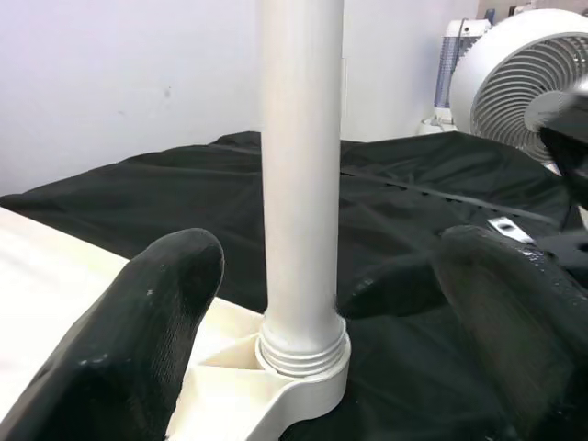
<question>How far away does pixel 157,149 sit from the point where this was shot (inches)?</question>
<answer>Maybe 24.0 in.</answer>
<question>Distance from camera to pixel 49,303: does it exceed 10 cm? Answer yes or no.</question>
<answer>yes</answer>
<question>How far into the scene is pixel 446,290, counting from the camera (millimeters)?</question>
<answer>Approximately 97 mm.</answer>
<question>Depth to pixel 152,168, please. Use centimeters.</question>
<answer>The camera is 51.7 cm from pixel 152,168.</answer>
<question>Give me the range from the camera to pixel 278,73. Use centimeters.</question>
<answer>Around 17.1 cm.</answer>
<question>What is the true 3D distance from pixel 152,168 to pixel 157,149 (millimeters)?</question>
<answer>Around 106 mm, point to point.</answer>
